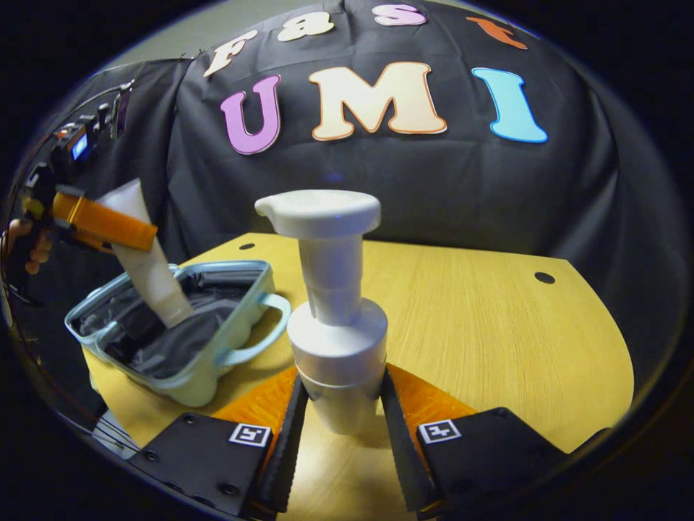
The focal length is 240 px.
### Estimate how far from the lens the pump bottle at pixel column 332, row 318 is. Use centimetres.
~8.5 centimetres

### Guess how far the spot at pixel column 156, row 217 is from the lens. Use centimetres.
~79.8 centimetres

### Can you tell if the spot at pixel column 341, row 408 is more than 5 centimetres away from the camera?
yes

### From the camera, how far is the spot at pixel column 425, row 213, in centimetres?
~61.5 centimetres

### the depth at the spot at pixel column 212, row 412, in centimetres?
~19.6 centimetres

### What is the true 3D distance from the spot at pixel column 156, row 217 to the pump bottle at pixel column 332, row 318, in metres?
~1.166 metres

